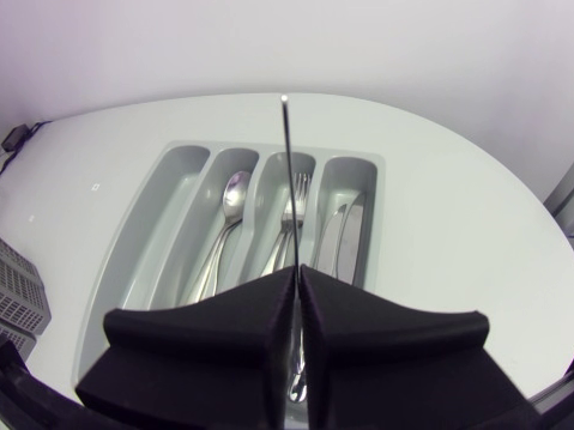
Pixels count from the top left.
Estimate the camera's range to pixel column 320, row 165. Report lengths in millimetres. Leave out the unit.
279
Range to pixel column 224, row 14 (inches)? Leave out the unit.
14.8
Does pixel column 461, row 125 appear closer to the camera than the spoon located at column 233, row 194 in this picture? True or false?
False.
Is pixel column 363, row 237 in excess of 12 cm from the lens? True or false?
True.
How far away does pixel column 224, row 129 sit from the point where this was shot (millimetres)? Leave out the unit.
437
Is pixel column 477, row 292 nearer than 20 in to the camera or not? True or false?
True.
